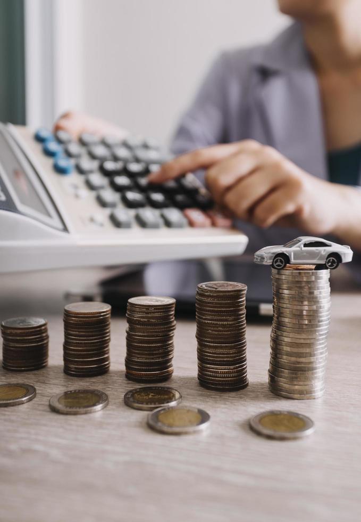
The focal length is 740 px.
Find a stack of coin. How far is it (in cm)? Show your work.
Location: (299, 332)
Edges: (296, 398), (302, 264)
Size in the image = √((302 - 296)² + (398 - 264)²) = 134 px
True size ≈ 5.7 cm
Depth = focal length · true size / size in the image = 740 · 5.7 / 134 = 31.5 cm
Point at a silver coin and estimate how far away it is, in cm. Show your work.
Location: (282, 424)
Edges: (249, 423), (314, 426)
Size in the image = √((314 - 249)² + (426 - 423)²) = 65 px
True size ≈ 2.6 cm
Depth = focal length · true size / size in the image = 740 · 2.6 / 65 = 29.6 cm
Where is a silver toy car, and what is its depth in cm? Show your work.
Location: (305, 253)
Edges: (255, 255), (352, 252)
Size in the image = √((352 - 255)² + (255 - 252)²) = 97 px
True size ≈ 4.1 cm
Depth = focal length · true size / size in the image = 740 · 4.1 / 97 = 31.3 cm
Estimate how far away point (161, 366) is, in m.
0.336
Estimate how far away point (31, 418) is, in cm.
29.7
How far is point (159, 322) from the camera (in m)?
0.337
